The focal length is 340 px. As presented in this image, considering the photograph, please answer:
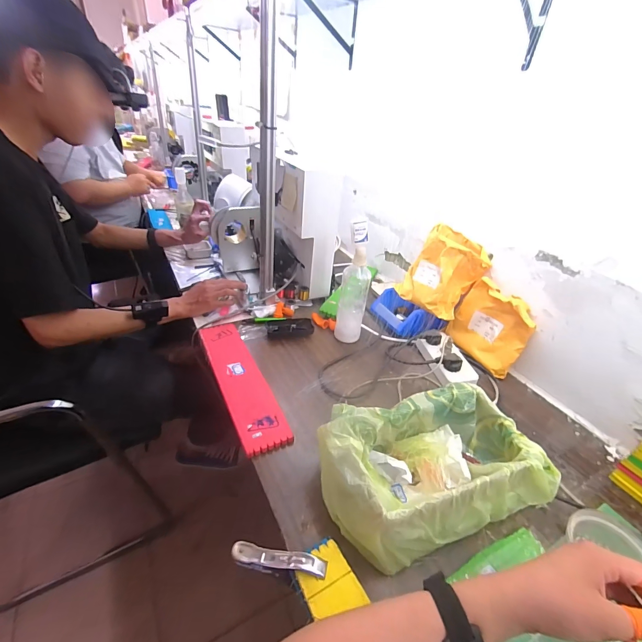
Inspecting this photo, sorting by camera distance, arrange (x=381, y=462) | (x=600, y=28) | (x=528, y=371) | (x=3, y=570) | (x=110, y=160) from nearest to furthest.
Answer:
(x=381, y=462) → (x=600, y=28) → (x=528, y=371) → (x=3, y=570) → (x=110, y=160)

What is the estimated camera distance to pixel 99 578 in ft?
2.930

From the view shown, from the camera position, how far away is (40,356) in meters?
0.681

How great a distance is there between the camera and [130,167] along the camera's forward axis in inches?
59.45

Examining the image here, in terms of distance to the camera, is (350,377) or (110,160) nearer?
(350,377)

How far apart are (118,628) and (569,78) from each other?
1.569 m

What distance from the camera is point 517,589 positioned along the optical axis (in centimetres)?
29.1

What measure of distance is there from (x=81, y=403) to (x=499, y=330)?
888 millimetres

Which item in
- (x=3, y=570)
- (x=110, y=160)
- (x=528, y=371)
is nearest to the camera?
(x=528, y=371)

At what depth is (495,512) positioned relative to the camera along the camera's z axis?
44.5 cm

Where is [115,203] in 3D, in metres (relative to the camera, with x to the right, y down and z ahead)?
(-0.823, -0.472, 1.343)

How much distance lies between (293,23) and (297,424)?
4.642 feet

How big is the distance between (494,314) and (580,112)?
1.241ft

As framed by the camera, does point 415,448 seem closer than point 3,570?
Yes

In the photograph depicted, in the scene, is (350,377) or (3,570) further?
(3,570)

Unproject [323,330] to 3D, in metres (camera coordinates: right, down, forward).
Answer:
(0.006, 0.023, 0.804)

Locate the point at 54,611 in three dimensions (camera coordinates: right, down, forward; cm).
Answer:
(-67.8, 73.8, 85.3)

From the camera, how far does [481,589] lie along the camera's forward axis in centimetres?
29.9

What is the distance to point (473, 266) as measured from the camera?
0.747m

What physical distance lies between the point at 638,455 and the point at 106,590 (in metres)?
1.224

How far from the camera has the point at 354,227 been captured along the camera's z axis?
66.6 centimetres

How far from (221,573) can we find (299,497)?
2.512ft

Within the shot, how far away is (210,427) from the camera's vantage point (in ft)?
3.666
